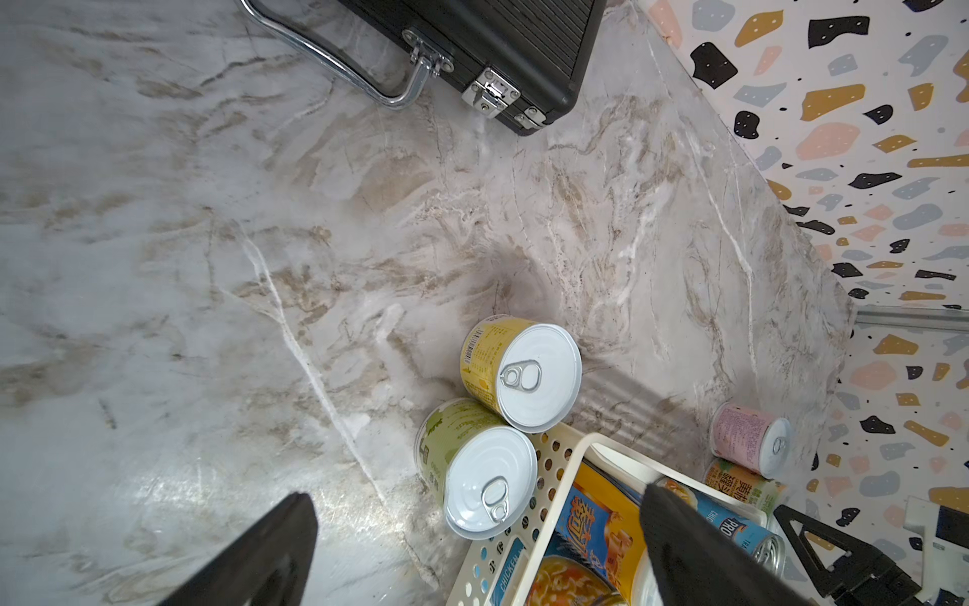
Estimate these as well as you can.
Question: How wide is the yellow can at (520, 356) where the fingers would close on it? [m] Reply in plain English.
Answer: That'd be about 0.093m.

Question: The yellow can at (520, 356) from the briefcase at (509, 51), distance? [m] Reply in plain English.
Answer: About 0.179m, straight-line.

Question: how wide the green can at (476, 461) is? [m] Reply in plain English.
Answer: That'd be about 0.073m.

